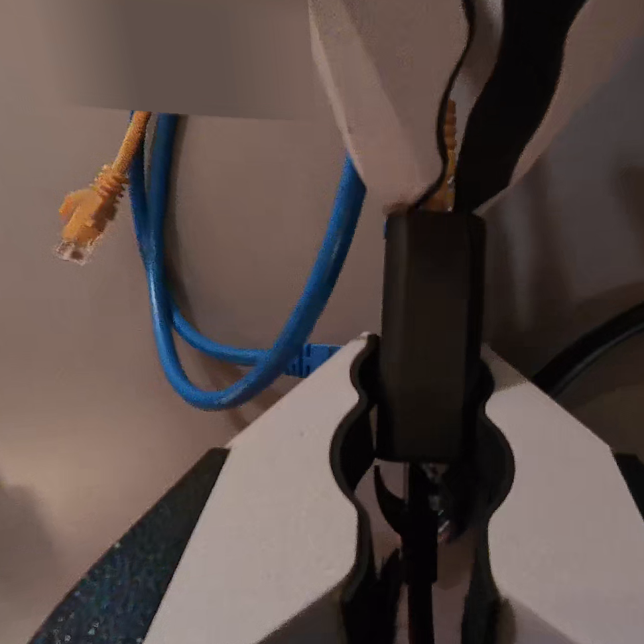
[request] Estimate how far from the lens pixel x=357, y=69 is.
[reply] approximately 8.2 cm
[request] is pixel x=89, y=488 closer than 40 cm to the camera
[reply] yes
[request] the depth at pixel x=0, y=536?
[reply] approximately 36.7 cm
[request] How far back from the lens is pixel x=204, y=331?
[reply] approximately 23.2 cm
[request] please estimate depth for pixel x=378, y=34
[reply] approximately 7.7 cm
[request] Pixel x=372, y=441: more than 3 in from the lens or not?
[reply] yes
